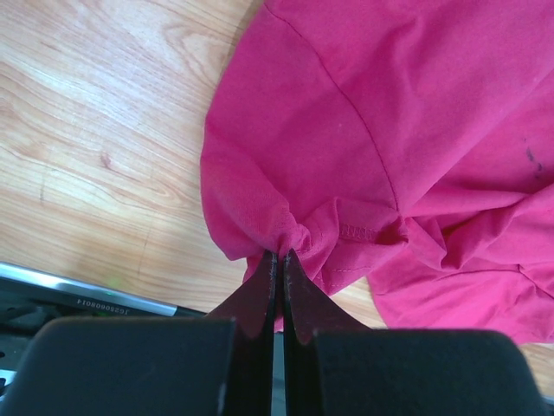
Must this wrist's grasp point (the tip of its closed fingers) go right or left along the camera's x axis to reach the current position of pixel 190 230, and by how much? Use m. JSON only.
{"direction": "left", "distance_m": 0.061}

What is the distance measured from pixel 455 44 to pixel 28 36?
219 millimetres

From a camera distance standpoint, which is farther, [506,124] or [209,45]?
[506,124]

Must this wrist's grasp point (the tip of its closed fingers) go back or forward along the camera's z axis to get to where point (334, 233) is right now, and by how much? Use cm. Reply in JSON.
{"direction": "forward", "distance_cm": 5.2}

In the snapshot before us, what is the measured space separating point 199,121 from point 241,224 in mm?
74

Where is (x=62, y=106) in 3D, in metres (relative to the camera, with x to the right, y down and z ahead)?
(-0.115, -0.054, 0.174)

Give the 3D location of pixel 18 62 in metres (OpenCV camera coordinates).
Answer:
(-0.128, -0.071, 0.162)

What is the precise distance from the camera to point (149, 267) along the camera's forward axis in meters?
0.231

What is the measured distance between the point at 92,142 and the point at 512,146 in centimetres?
27.8

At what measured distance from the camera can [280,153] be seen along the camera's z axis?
0.208 meters

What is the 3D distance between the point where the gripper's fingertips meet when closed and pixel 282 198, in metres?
0.035

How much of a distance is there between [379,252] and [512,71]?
0.130 metres

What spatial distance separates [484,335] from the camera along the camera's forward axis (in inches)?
1.28

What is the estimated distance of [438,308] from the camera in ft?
1.018

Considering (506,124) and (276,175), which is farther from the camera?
(506,124)

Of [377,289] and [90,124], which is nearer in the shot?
[90,124]

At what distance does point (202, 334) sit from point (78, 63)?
0.608 feet

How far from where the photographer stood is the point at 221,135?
0.196 metres

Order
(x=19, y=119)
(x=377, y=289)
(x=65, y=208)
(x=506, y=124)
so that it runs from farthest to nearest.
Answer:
1. (x=377, y=289)
2. (x=506, y=124)
3. (x=65, y=208)
4. (x=19, y=119)

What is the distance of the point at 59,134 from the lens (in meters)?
0.180

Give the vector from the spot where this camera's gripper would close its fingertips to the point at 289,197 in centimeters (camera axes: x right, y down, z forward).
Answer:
(0.5, -2.9, 6.5)

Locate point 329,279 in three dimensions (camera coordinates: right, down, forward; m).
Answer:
(0.028, 0.041, 0.202)

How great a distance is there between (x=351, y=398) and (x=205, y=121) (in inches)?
7.21

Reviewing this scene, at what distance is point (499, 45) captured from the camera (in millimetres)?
188

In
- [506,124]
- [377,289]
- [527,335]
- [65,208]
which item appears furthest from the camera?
[527,335]

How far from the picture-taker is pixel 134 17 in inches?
6.41

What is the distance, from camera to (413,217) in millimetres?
246
